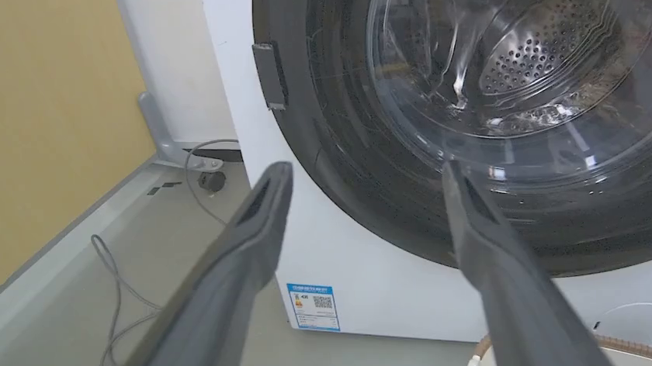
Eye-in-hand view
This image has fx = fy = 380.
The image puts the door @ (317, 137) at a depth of 0.377 meters.
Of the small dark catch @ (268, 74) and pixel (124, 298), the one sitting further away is pixel (124, 298).
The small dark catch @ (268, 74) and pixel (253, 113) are 0.078 meters apart.
